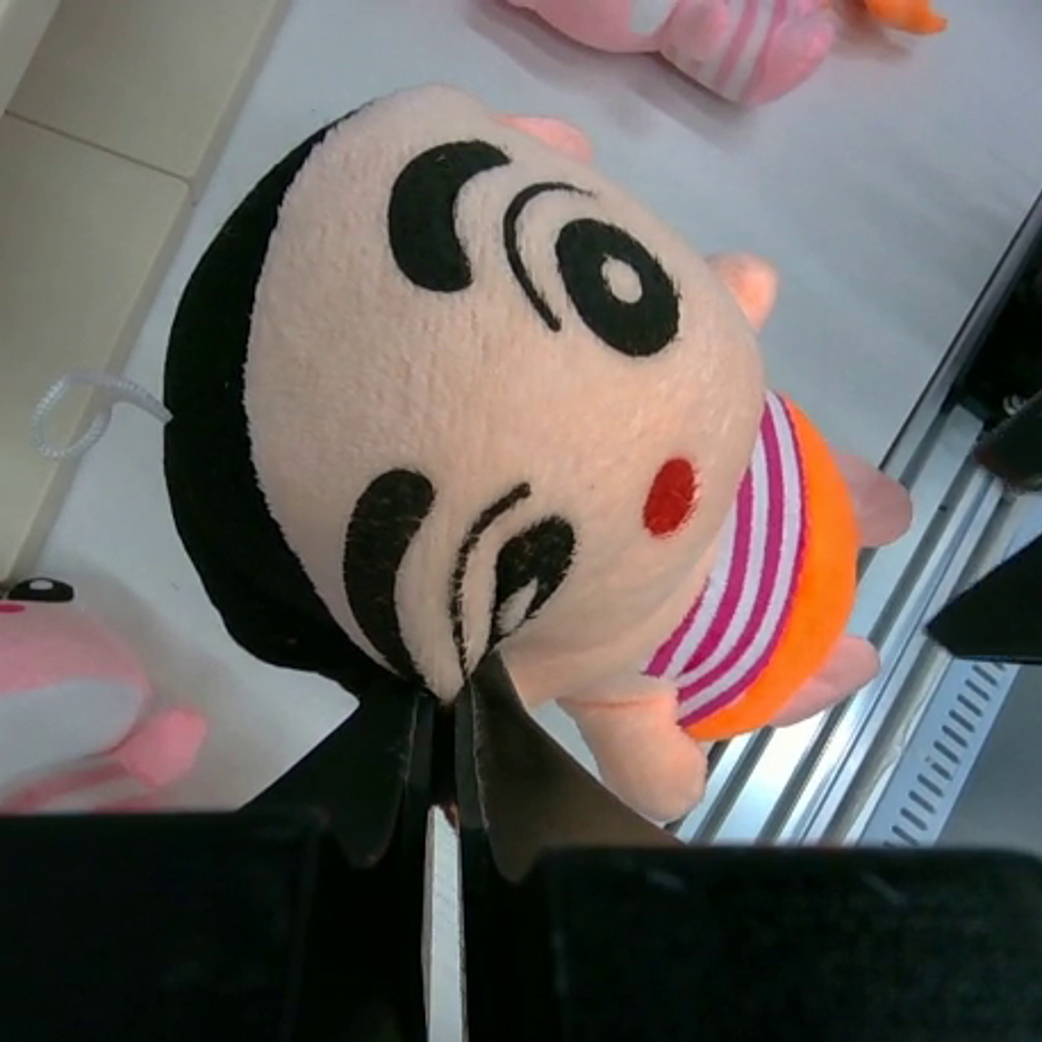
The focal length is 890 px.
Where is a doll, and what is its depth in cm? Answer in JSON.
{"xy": [469, 403], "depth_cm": 10.5}
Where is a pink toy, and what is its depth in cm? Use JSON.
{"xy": [10, 704], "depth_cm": 33.5}
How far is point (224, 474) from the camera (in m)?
0.118
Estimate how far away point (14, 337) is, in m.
0.428
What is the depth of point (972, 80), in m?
0.628
